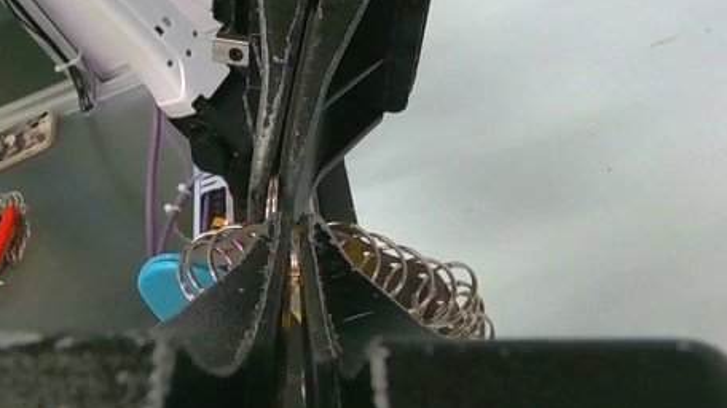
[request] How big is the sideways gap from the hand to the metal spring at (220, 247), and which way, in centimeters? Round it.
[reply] left by 2
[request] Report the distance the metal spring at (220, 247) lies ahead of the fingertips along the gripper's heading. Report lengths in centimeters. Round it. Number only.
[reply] 2
